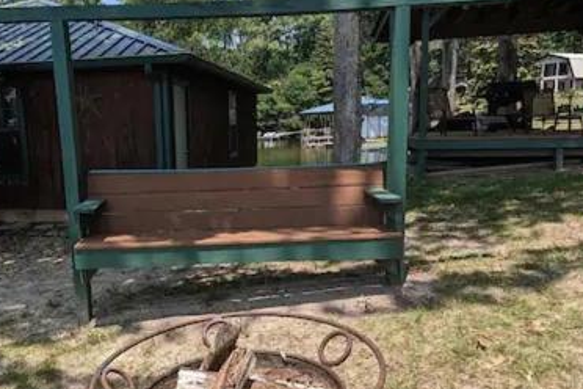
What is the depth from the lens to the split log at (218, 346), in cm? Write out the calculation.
Edge pixels: (231, 323), (211, 370)
Actual size parallel to the image plane: about 21.4 cm
Size in the image = sqrt((231 - 211)^2 + (370 - 323)^2) = 51 px
Focal length: about 560 px
Distance = focal length * actual size / size in the image = 560 * 21.4 / 51 = 235.0 cm
